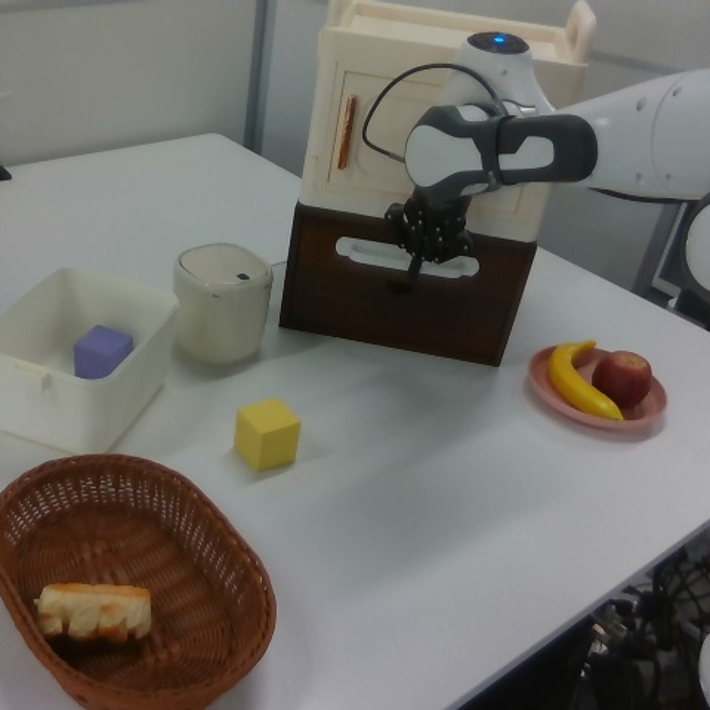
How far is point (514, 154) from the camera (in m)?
0.866
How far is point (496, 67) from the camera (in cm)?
99.3
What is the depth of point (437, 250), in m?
1.235
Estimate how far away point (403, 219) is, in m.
1.227
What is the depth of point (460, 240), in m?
1.204
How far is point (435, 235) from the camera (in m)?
1.203
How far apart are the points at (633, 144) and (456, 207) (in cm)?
37.3
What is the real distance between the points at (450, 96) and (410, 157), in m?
0.115
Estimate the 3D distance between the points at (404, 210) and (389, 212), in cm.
2.0
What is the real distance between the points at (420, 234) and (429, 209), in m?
0.062
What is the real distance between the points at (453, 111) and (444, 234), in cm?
26.5
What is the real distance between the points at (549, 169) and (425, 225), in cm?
37.1
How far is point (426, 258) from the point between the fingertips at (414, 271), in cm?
4.5
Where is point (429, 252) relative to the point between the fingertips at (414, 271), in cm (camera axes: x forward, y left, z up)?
-5.0, -1.0, 2.2
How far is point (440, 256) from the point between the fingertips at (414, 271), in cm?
6.1
